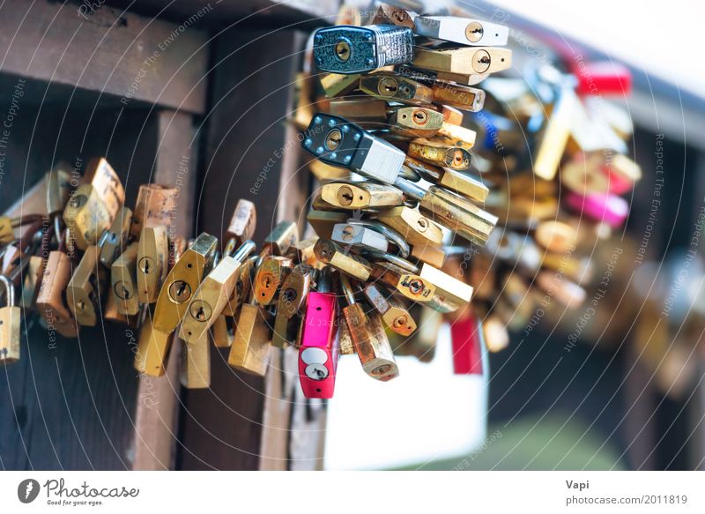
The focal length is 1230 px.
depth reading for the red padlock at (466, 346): 725 millimetres
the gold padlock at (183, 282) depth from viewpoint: 533 millimetres
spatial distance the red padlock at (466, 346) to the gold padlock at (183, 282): 242 millimetres
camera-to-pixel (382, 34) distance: 505 millimetres
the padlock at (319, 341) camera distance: 528 millimetres
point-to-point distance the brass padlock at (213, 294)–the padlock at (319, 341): 50 millimetres
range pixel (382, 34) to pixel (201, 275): 129 millimetres
